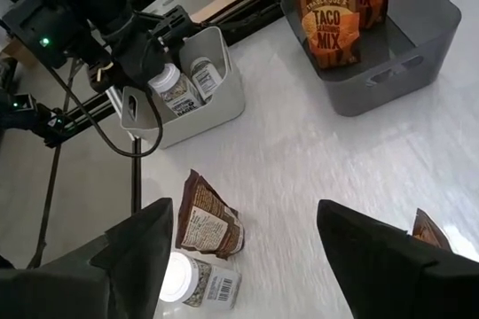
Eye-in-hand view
How far apart are the fingertips and the pale tray at (230, 97)? No need to be exact.
=> about 33 cm
how to center the jaws on the white-lidded jar at (194, 279)? left or right, up or down, how much
No need to be exact.
=> 3 cm to the left, 14 cm down
What's the forward offset of the white-lidded jar at (194, 279) from the fingertips along the tool axis? No need to be exact.
=> about 11 cm
